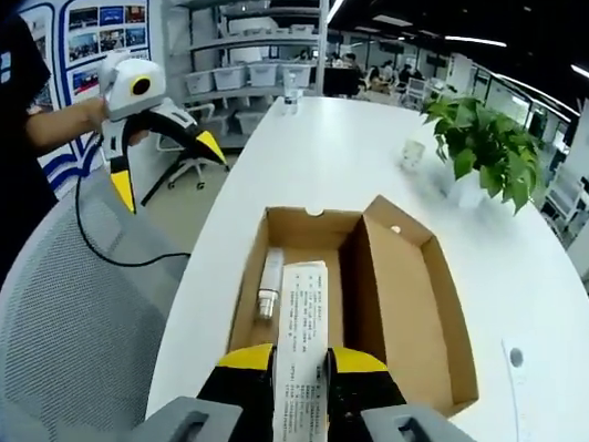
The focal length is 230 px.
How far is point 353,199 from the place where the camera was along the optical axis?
0.532m

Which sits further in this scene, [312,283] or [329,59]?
[329,59]

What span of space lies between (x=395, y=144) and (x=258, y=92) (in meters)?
1.640

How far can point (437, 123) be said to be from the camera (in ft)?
1.567

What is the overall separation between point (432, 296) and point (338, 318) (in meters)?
0.162

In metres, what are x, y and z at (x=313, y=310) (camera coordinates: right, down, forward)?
(0.010, 0.048, 0.119)

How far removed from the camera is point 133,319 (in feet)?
0.862

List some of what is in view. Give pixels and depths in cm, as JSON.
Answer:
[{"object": "white tissue pack", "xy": [302, 351], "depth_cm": 10.5}]

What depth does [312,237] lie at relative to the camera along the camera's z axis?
39.2 cm

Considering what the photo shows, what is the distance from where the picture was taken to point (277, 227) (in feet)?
1.241

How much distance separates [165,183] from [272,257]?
6.947ft

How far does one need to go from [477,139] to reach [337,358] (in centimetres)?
55.5

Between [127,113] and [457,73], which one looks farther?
[457,73]

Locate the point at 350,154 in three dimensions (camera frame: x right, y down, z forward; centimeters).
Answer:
(17.8, -21.5, 71.9)

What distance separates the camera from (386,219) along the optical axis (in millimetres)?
363

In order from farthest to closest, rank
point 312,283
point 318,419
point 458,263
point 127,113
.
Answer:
point 458,263 > point 127,113 > point 312,283 > point 318,419

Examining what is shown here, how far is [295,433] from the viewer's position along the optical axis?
7.9 cm

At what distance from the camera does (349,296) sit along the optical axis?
0.335 meters
